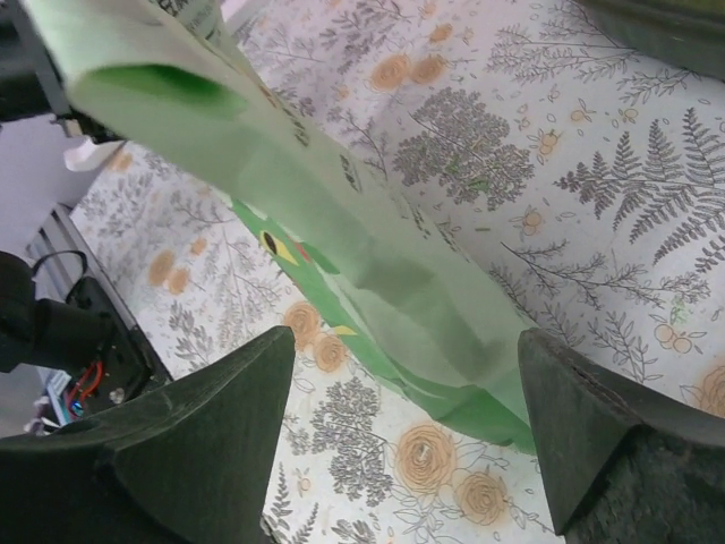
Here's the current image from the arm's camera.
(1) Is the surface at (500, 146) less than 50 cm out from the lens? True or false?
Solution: True.
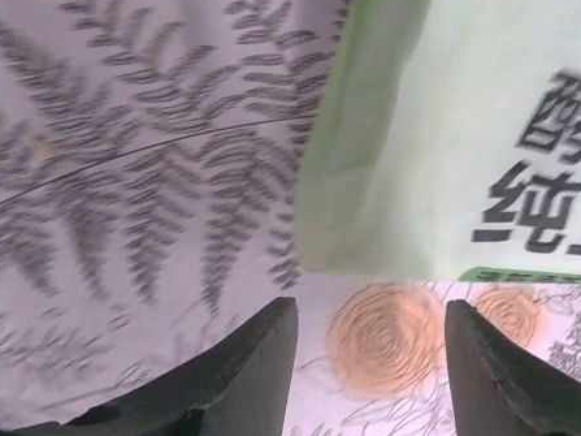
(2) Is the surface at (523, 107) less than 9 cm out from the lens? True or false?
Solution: False.
